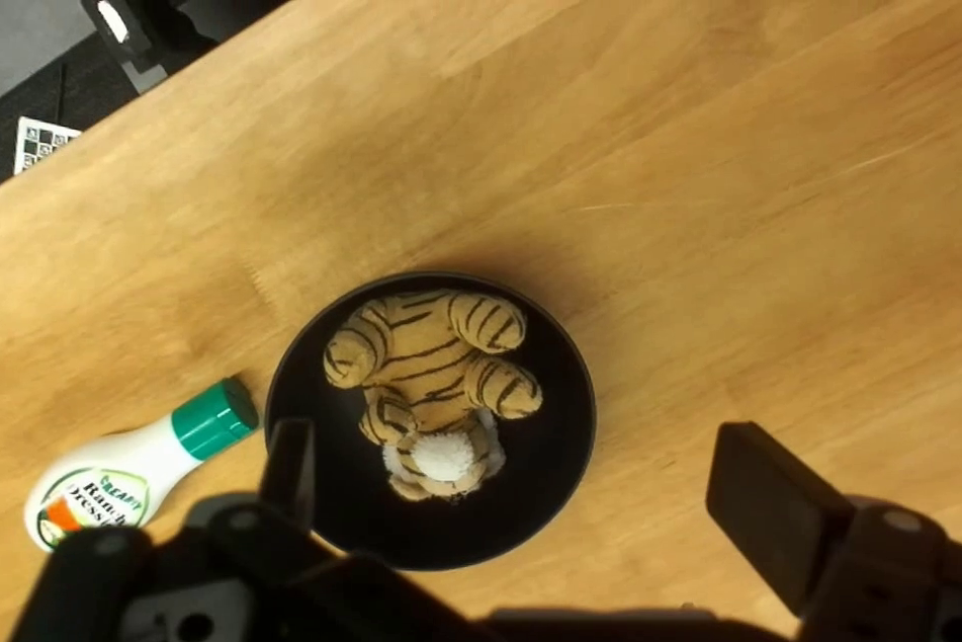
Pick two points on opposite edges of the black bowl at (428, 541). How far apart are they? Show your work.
True size: about 16.9 cm
Edges: (361, 287), (509, 551)
Apparent size = sqrt((509 - 361)^2 + (551 - 287)^2) = 303 px
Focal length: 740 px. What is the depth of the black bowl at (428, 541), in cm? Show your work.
Distance = focal length * true size / apparent size = 740 * 16.9 / 303 = 41.3 cm
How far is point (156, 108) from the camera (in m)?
0.391
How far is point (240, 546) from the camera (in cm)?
10.9
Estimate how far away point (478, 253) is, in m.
0.415
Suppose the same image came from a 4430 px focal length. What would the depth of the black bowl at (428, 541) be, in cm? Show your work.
Distance = focal length * true size / apparent size = 4430 * 16.9 / 303 = 247.1 cm
